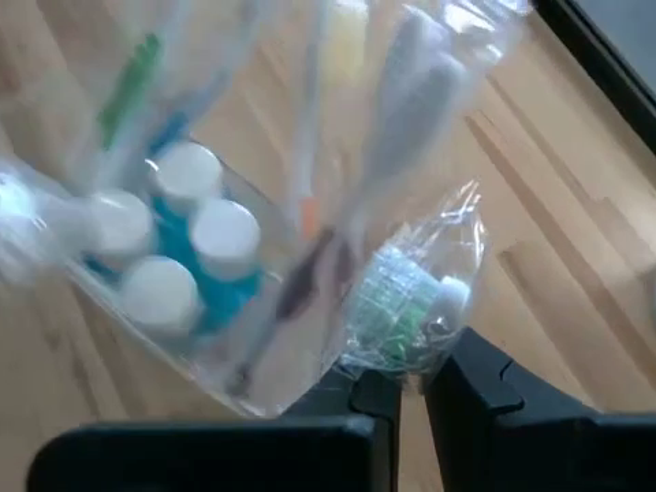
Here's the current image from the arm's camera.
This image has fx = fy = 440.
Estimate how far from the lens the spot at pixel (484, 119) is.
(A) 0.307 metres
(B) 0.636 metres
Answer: (A)
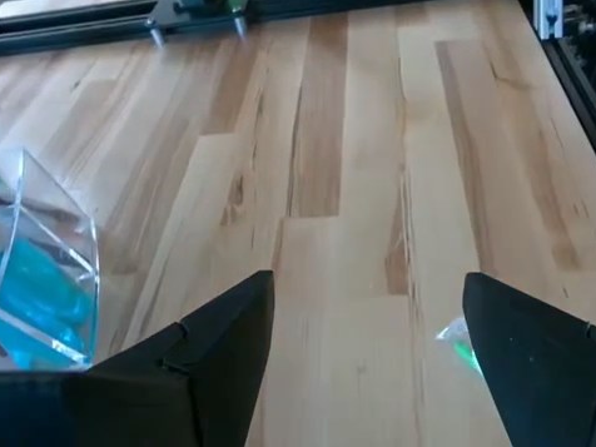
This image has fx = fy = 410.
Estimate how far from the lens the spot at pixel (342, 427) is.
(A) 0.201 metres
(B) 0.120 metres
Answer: (A)
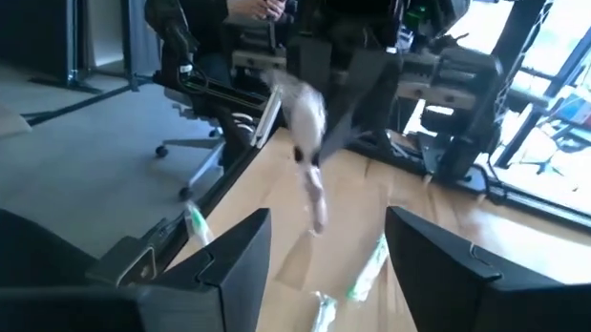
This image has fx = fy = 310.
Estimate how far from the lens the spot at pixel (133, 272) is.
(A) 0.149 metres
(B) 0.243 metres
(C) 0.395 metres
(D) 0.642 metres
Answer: (B)
